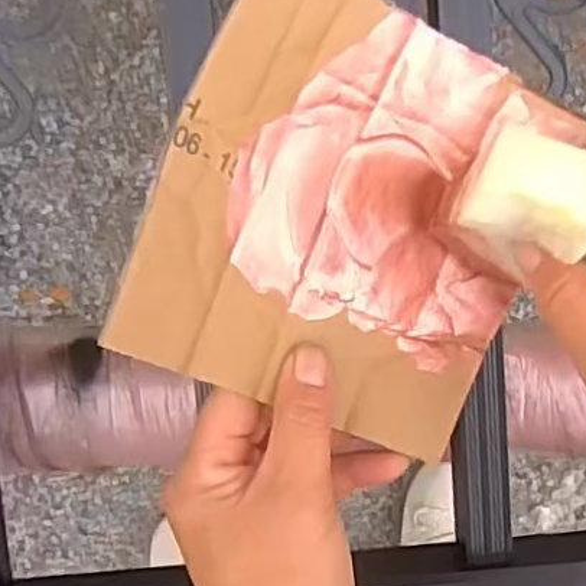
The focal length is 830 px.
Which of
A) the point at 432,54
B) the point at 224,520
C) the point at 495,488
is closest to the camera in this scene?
the point at 224,520

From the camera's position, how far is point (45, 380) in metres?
0.456

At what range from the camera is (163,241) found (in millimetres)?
288

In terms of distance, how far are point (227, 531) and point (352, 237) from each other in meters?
0.120

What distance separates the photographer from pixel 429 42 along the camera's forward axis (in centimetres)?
31.4

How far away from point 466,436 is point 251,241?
0.651 feet

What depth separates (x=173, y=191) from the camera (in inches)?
11.34

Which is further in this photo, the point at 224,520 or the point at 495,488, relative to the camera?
the point at 495,488

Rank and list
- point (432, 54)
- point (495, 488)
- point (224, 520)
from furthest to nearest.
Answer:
1. point (495, 488)
2. point (432, 54)
3. point (224, 520)

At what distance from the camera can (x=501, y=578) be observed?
1.953 feet

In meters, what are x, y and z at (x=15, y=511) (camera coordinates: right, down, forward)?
(-0.340, 0.268, 1.011)

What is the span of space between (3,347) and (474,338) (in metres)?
0.263

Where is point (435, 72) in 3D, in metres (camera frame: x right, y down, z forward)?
(0.054, -0.084, 0.318)

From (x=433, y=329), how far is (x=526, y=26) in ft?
0.594

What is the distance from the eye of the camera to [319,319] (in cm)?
32.0

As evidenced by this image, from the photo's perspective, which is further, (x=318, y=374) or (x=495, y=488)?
(x=495, y=488)

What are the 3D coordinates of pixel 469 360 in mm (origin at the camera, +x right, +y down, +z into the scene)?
(72, 27, 336)

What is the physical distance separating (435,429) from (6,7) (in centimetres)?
91.0

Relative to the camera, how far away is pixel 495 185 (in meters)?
0.240

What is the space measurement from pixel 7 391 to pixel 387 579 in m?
0.312

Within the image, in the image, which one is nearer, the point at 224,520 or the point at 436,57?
the point at 224,520

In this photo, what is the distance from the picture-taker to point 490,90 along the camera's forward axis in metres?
0.322

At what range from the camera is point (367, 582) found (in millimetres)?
599
